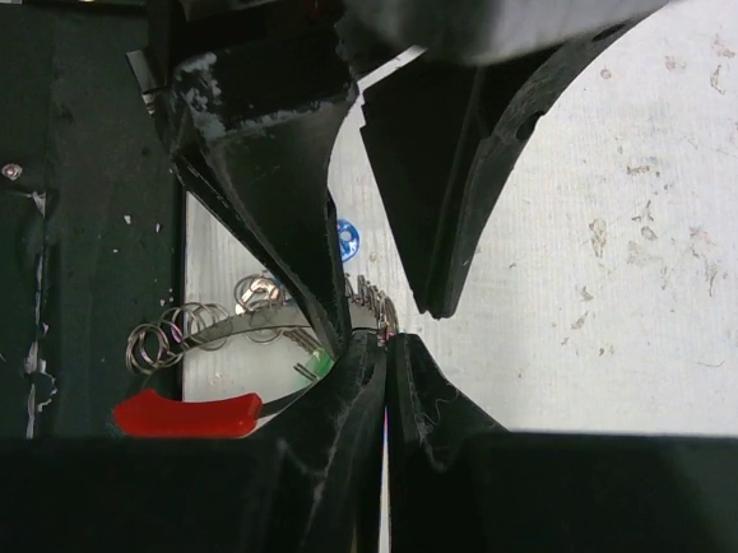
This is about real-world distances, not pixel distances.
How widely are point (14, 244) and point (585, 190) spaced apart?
0.985ft

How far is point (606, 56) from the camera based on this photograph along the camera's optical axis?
327mm

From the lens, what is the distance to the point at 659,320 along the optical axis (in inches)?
12.19

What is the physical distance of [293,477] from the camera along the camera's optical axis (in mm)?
39

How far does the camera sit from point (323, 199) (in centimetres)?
11.4

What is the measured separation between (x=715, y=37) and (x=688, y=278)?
159mm

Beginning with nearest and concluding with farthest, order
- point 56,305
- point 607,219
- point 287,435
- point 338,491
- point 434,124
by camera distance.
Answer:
point 338,491, point 287,435, point 434,124, point 56,305, point 607,219

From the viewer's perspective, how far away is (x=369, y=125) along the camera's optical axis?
173 mm

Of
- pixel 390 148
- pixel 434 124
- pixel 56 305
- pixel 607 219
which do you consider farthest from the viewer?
pixel 607 219

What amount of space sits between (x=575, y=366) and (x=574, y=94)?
0.521ft

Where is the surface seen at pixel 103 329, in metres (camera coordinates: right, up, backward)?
(-0.128, -0.026, -0.273)

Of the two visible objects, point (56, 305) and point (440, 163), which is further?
point (56, 305)

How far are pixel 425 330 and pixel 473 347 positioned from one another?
0.091 ft

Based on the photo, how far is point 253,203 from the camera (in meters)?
0.106

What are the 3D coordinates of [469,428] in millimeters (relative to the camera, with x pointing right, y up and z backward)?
(15, -22, -79)

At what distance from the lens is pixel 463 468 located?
34 millimetres

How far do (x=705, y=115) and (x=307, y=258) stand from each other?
0.316m

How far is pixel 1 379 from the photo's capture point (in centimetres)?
26.4

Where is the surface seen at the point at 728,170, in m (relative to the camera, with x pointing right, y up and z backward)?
(0.222, 0.066, -0.328)

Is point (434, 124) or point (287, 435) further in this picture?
point (434, 124)

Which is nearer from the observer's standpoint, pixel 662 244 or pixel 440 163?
pixel 440 163

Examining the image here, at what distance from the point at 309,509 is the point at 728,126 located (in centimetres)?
38.3

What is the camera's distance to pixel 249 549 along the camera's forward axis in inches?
1.21
